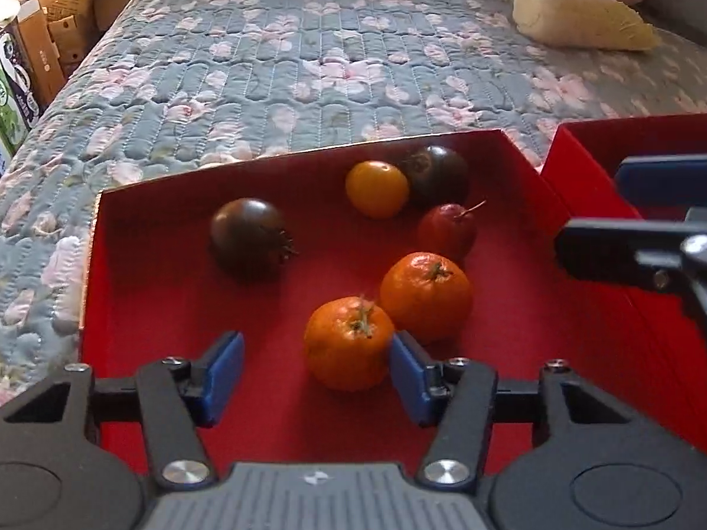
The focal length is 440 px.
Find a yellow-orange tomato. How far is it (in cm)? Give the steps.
Position in the image: (376, 188)
Endpoints: (345, 190), (409, 190)
Apparent span = 409 - 345 = 64 px
Actual span ≈ 3.4 cm
Depth = focal length · actual span / apparent span = 440 · 3.4 / 64 = 23.4 cm
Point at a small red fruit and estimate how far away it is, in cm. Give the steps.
Position in the image: (446, 231)
Endpoints: (425, 214), (476, 235)
Apparent span = √((476 - 425)² + (235 - 214)²) = 55 px
Actual span ≈ 2.8 cm
Depth = focal length · actual span / apparent span = 440 · 2.8 / 55 = 22.4 cm
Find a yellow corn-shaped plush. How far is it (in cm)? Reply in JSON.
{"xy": [580, 14], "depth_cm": 36.7}
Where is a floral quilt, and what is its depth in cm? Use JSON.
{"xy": [317, 62], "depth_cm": 36.0}
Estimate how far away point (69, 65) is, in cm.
145.9
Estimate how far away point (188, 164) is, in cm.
27.7
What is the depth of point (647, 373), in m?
0.156
